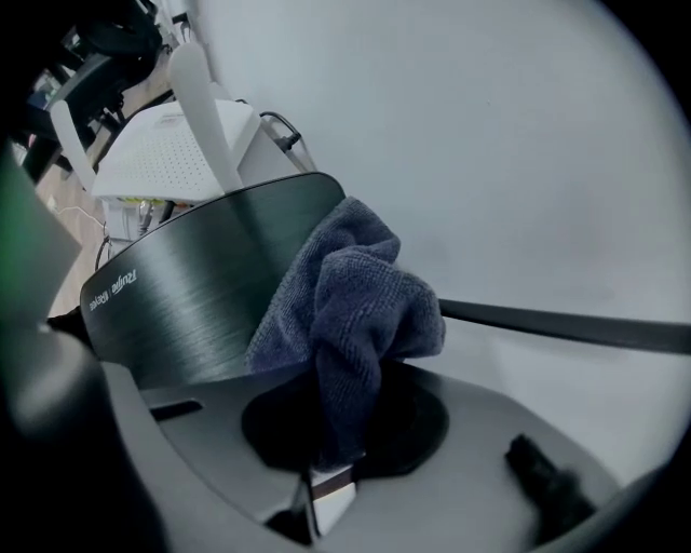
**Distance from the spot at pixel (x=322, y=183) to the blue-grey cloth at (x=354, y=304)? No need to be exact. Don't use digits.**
nine centimetres

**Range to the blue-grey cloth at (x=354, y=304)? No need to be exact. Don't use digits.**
eight centimetres

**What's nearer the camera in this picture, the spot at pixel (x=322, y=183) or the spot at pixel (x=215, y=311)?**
the spot at pixel (x=215, y=311)

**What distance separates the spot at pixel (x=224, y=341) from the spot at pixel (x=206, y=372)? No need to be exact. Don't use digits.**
three centimetres

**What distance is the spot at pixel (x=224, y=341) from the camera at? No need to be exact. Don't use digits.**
eight centimetres

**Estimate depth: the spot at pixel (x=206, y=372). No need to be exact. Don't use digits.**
eight centimetres

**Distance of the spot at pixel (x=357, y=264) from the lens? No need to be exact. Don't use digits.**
nine centimetres

